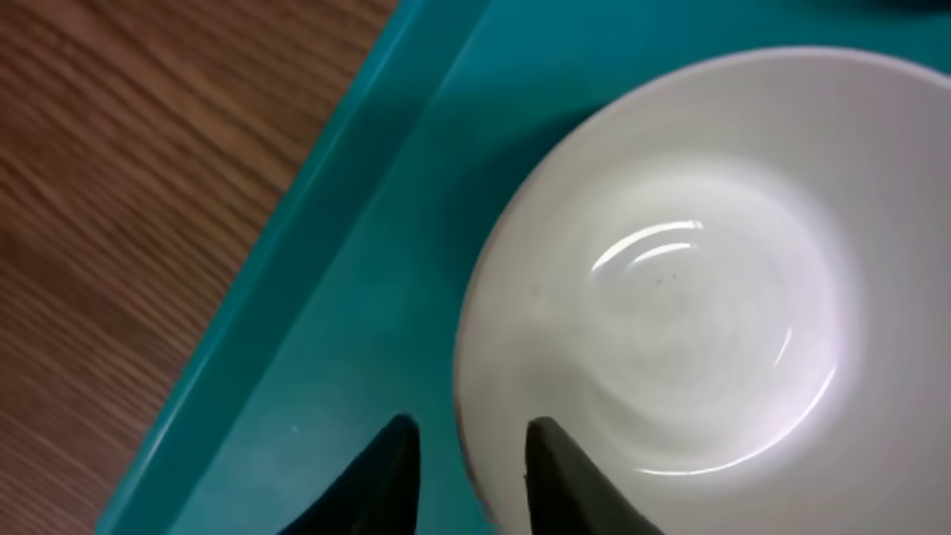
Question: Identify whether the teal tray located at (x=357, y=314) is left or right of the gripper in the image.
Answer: Left

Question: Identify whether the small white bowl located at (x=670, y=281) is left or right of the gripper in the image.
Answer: Right

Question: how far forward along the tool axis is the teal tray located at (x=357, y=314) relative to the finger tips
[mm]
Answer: 50 mm

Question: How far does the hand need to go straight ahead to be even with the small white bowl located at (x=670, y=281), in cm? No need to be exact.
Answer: 4 cm

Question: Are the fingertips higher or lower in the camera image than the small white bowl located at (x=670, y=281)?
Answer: Lower

